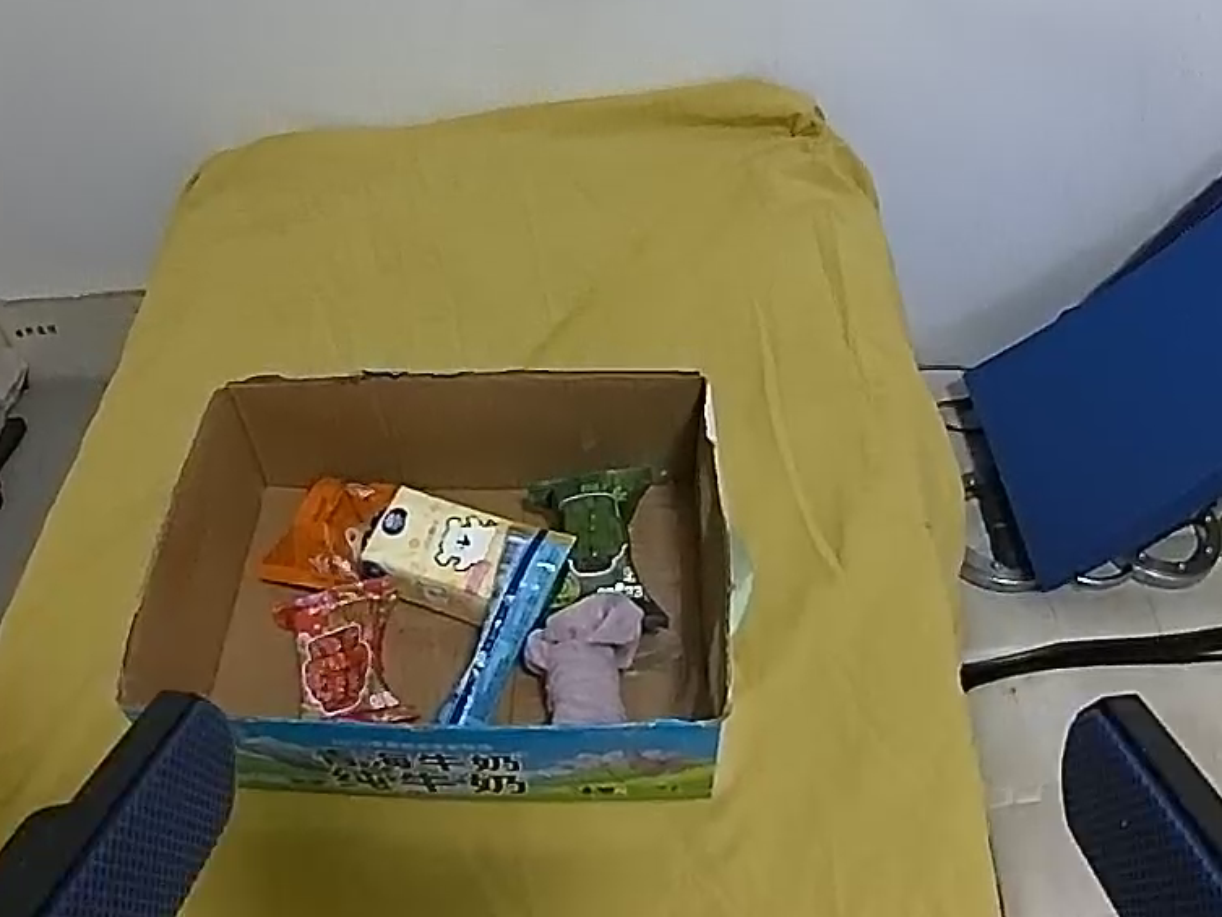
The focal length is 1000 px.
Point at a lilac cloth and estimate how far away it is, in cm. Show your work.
Position in the image: (589, 658)
Opposite edges: (526, 658), (633, 658)
Apparent size = 633 - 526 = 107 px
Real size ≈ 6.3 cm
Depth = focal length * real size / apparent size = 1000 * 6.3 / 107 = 58.9 cm
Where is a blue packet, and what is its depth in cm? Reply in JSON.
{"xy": [512, 630], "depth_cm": 58.9}
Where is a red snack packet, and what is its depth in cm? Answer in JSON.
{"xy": [341, 662], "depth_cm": 58.1}
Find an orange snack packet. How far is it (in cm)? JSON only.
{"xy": [322, 533], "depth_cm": 63.0}
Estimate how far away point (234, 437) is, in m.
0.659
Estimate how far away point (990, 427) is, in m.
1.093
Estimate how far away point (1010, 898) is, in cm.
77.1
